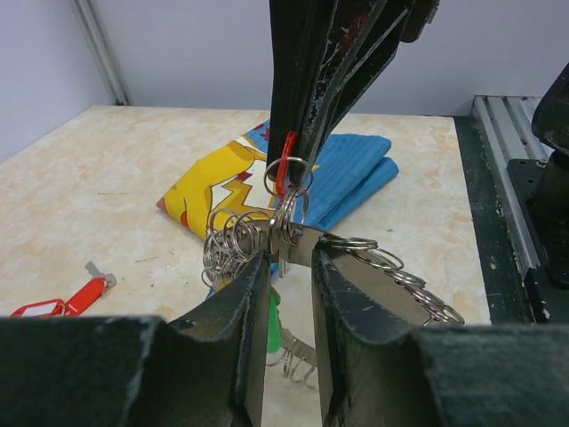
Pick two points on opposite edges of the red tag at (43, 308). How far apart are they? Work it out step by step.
Physical size ≈ 5.0 cm
Edge pixels: (11, 314), (63, 305)
Apparent size = √((63 - 11)² + (314 - 305)²) = 53 px
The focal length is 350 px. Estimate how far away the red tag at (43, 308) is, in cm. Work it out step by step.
Distance = focal length · physical size / apparent size = 350 · 5.0 / 53 = 33.0 cm
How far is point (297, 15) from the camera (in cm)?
11.0
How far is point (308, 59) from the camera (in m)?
0.115
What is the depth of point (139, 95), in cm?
77.0
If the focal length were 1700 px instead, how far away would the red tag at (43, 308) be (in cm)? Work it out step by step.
Distance = focal length · physical size / apparent size = 1700 · 5.0 / 53 = 160.4 cm
